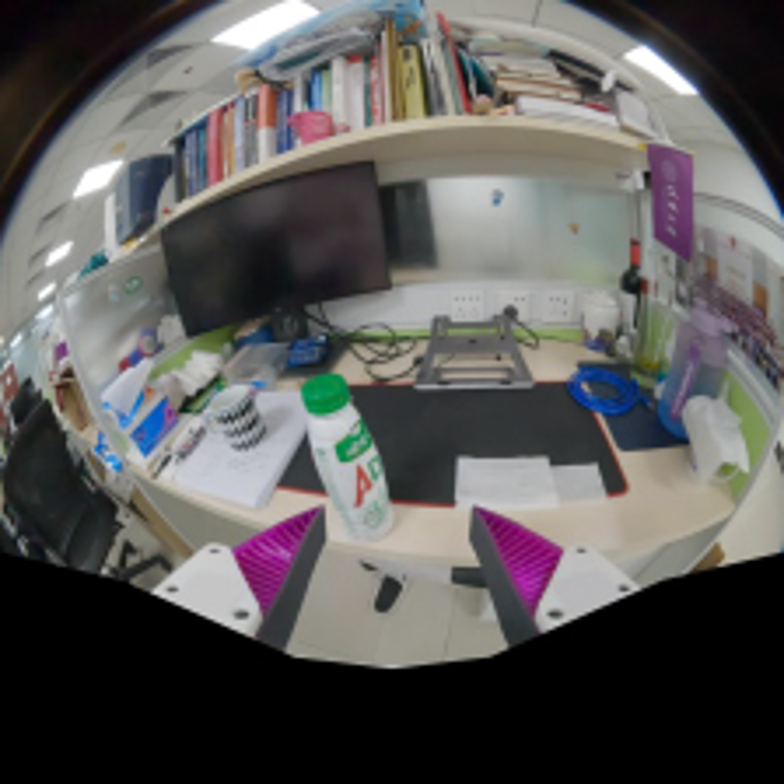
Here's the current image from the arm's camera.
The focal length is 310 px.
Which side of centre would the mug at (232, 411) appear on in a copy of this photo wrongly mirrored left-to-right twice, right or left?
left

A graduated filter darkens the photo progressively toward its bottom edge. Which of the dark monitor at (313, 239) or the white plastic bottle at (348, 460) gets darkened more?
the white plastic bottle

